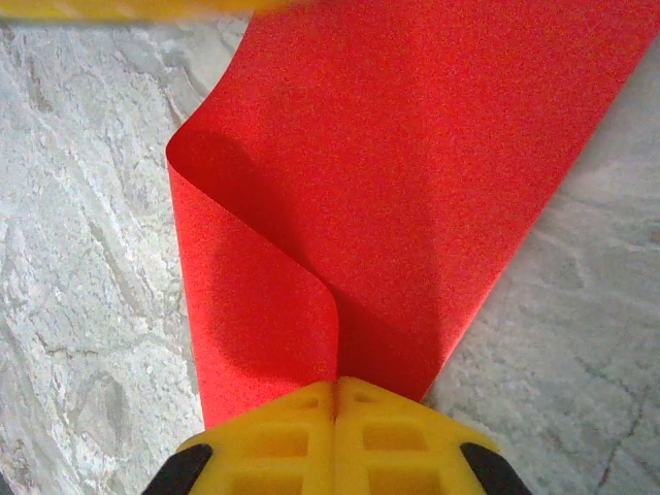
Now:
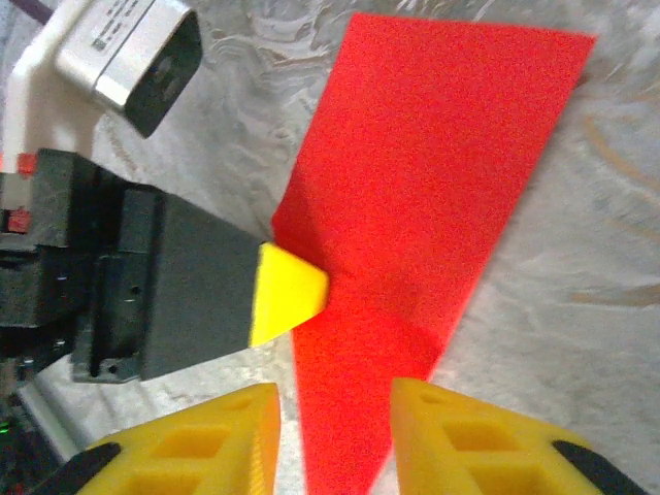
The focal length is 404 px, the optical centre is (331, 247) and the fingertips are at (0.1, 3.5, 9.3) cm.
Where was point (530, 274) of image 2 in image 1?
[587, 200]
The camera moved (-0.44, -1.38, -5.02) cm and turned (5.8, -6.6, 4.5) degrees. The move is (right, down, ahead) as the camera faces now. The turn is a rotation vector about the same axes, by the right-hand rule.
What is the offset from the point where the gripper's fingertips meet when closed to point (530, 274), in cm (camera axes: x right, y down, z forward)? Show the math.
In image 1: (587, 200)
Lens distortion: small
With the camera's turn undone = (587, 200) rotated by (-5.8, 6.6, -4.5) degrees = (651, 216)
Parallax in x = 651 - 530 = 121 px
Pixels from centre = 651 - 331 = 320 px
Depth = (focal length · move right - pixels from centre · move ahead) / parallax = (404 · (-0.44) - 320 · (-5.02)) / 121 = (-177.76 - (-1606.4)) / 121 = 1428.64 / 121 = 11.8 cm
Right of the camera = (x - centre x) · depth / focal length = (530 - 331) · 11.8 / 404 = 5.8 cm
Down from the camera = (y - centre y) · depth / focal length = (274 - 247) · 11.8 / 404 = 0.8 cm
From the fingertips = (right, down, depth) - fingertips = (5.8, 0.8, 11.8) - (0.1, 3.5, 9.3) = (5.7, -2.7, 2.5) cm
Would closing now pinch that exact spot? no
